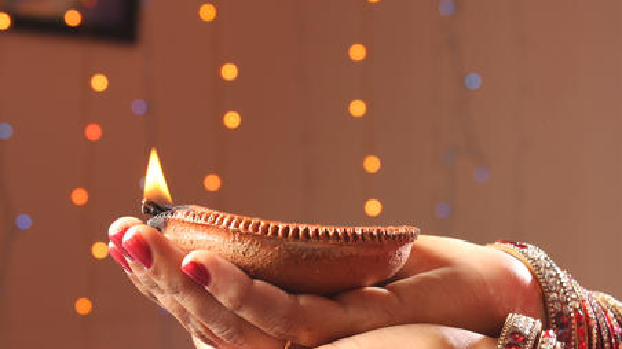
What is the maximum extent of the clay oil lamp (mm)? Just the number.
91
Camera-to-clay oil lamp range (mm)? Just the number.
330
